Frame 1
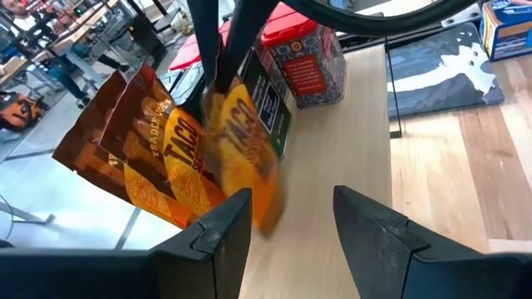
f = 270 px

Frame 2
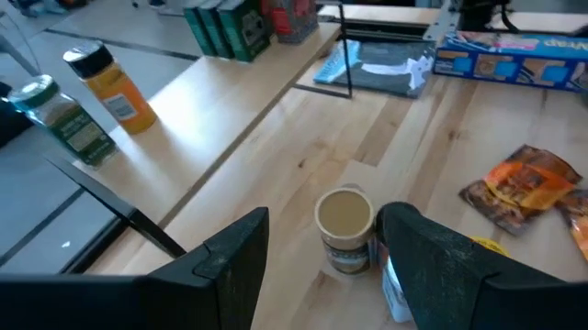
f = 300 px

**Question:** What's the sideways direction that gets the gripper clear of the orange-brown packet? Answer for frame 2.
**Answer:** left

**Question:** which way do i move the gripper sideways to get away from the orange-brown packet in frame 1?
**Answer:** right

